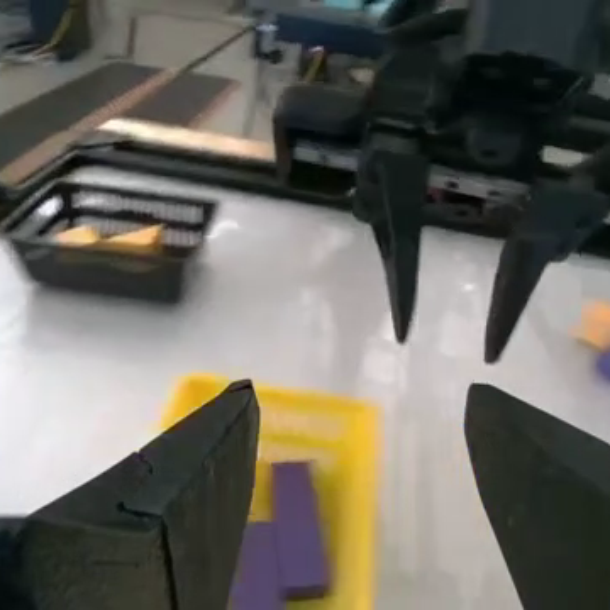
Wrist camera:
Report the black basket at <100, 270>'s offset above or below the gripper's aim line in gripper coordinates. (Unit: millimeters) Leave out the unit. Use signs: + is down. 72
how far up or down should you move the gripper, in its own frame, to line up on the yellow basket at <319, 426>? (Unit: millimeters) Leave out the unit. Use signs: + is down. 127
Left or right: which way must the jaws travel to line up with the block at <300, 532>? left
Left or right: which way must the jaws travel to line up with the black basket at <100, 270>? left
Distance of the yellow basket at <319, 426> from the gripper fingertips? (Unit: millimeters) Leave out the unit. 236
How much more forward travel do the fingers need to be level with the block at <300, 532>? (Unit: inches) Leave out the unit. 5.6
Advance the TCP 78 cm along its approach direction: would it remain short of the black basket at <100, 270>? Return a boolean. false
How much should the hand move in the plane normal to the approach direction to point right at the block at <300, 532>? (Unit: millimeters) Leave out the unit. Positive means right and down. (-19, 159)
